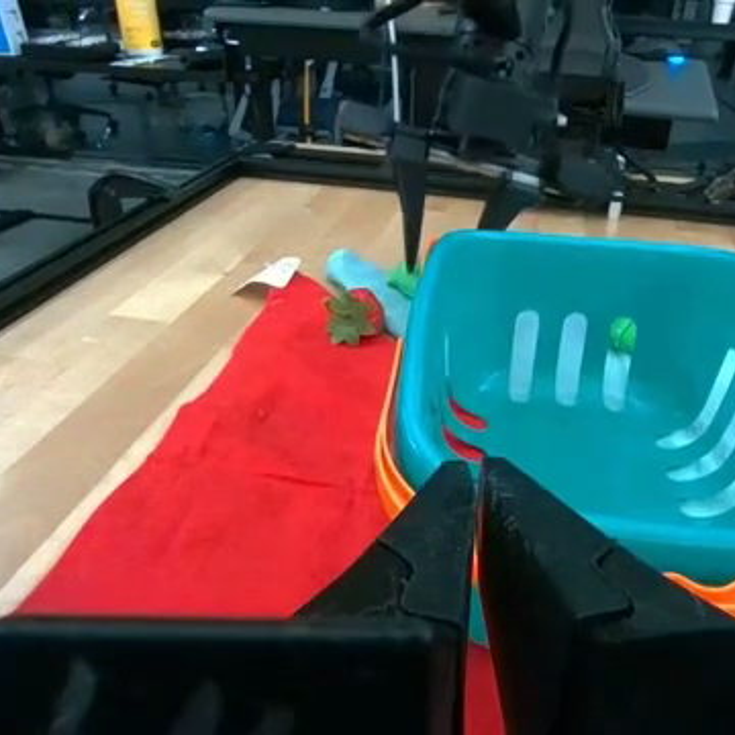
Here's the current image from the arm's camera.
1. Someone directly behind the camera, looking where it looks, wants to face the red cloth near [241, 517]. Should they turn right or left?
left
2. If the small teal plastic basket near [719, 439] were slid straight up to the top edge of the photo, would it still be in the left half?
no
